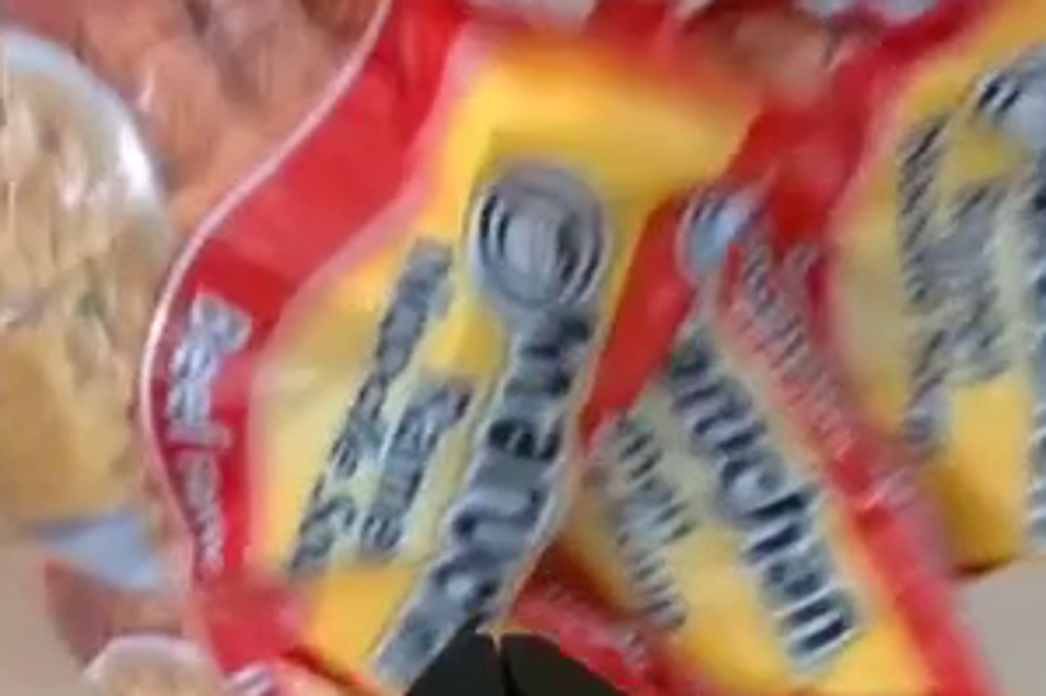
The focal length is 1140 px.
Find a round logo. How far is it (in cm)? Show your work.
Position in the image: (536, 208)
Opposite edges: (538, 166), (538, 309)
Size in the image = 309 - 166 = 143 px
Physical size ≈ 1.8 cm
Depth = focal length * physical size / size in the image = 1140 * 1.8 / 143 = 14.3 cm
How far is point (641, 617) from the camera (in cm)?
21.4
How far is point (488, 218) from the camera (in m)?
0.147
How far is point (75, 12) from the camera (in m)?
0.152
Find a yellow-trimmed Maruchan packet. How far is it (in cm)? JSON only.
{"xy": [1002, 194], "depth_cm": 19.6}
